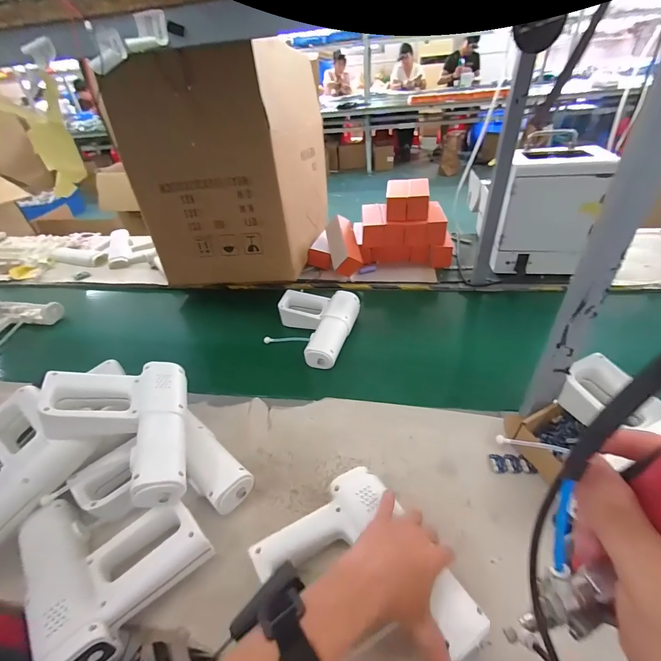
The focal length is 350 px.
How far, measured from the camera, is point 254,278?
0.932 m

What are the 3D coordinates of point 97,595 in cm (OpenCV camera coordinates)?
(-26.2, 29.8, 39.3)

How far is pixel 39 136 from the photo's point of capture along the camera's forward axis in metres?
0.391

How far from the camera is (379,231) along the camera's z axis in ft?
3.198

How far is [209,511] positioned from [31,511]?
8.99 inches

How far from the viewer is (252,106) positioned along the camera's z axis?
72.0cm

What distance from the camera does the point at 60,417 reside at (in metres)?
0.471

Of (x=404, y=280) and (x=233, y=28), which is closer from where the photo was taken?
(x=233, y=28)

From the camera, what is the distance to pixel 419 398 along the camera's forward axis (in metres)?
1.281

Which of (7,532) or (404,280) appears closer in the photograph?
(7,532)

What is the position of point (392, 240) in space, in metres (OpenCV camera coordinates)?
(0.173, -0.251, 0.978)

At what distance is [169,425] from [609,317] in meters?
0.997

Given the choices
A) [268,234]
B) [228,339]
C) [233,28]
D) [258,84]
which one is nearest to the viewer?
[233,28]

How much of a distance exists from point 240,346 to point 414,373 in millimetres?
617

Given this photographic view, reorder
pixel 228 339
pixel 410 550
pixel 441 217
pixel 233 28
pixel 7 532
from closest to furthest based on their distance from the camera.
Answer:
pixel 410 550
pixel 233 28
pixel 7 532
pixel 441 217
pixel 228 339

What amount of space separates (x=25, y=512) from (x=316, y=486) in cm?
38.5

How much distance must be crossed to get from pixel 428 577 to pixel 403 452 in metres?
0.209

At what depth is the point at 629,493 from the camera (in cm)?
15.2

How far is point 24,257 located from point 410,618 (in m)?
1.604

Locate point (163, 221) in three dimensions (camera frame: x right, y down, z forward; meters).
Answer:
(-0.412, -0.268, 0.859)

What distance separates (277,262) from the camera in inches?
34.64

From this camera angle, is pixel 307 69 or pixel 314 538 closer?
pixel 314 538

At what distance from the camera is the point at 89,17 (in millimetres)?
330
